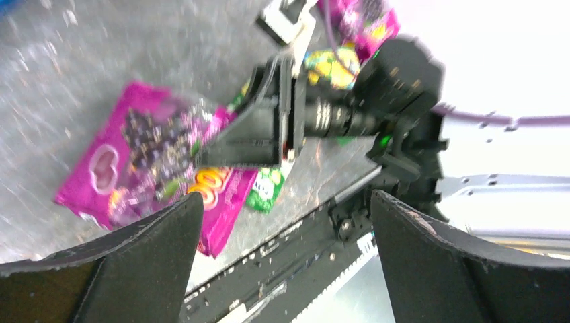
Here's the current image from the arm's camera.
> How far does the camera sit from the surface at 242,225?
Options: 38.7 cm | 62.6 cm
38.7 cm
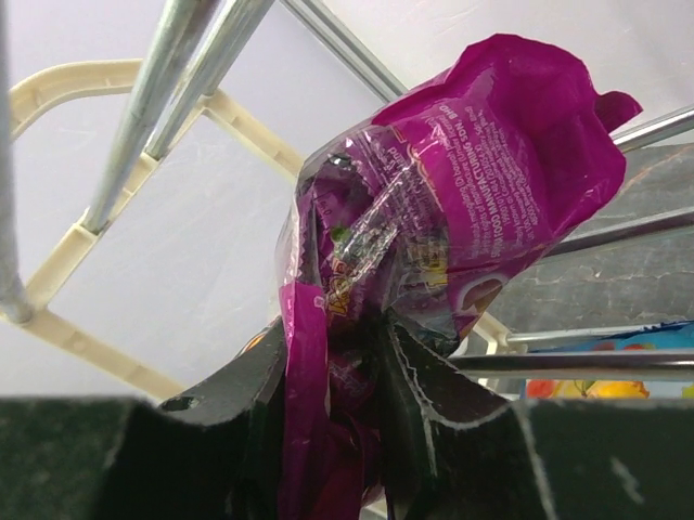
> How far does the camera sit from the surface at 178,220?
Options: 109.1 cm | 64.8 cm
64.8 cm
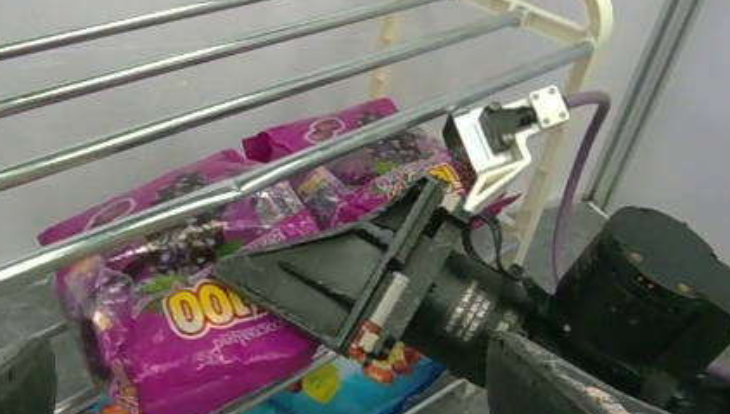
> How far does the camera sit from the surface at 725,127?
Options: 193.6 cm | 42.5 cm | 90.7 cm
90.7 cm
